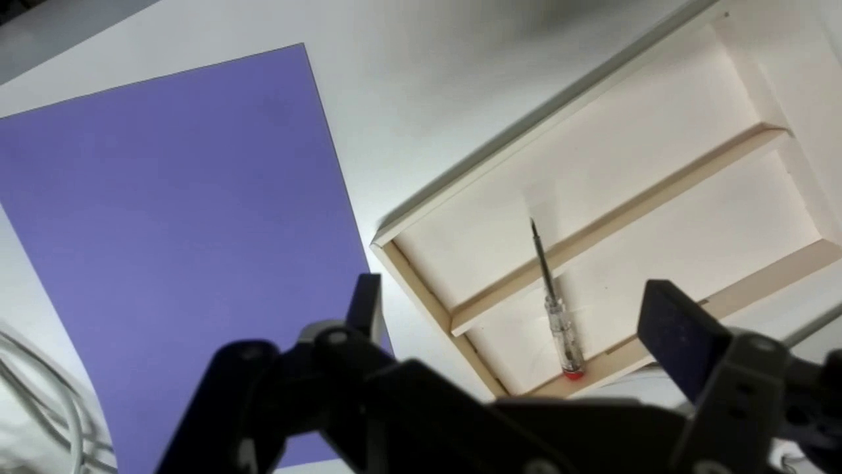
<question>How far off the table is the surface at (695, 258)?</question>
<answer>Roughly 0.00 m.</answer>
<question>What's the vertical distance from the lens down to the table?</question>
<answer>Roughly 0.33 m.</answer>
